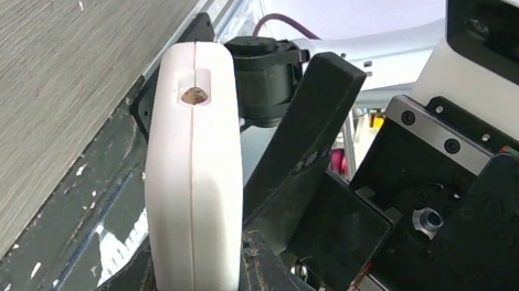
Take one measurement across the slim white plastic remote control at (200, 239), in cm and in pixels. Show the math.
True size ≈ 1.6 cm
Opposite edges: (150, 239), (240, 239)
Apparent size = 240 - 150 = 90 px
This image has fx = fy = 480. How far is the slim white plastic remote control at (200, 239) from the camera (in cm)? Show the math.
Depth = focal length · true size / apparent size = 480 · 1.6 / 90 = 8.5 cm
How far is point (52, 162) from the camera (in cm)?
39.0
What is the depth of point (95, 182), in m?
0.440
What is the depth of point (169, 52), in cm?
10.2
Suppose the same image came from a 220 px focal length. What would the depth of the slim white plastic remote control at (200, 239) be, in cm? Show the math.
Depth = focal length · true size / apparent size = 220 · 1.6 / 90 = 3.9 cm
